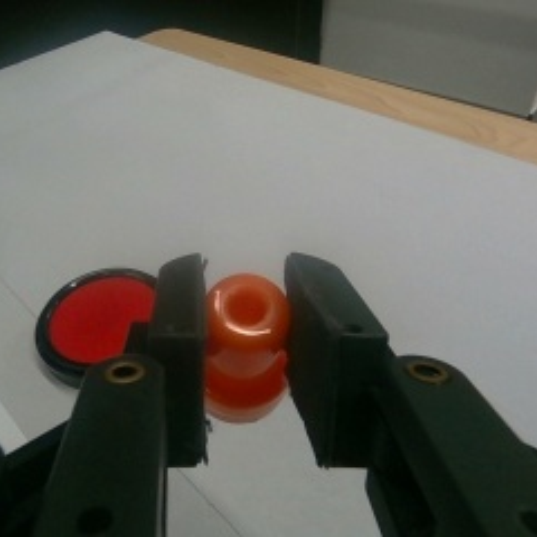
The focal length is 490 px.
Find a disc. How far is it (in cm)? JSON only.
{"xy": [97, 323], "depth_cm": 23.5}
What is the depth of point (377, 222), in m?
0.290
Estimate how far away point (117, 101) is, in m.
0.446
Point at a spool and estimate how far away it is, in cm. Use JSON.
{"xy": [245, 341], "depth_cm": 9.4}
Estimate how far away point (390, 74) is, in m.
1.637
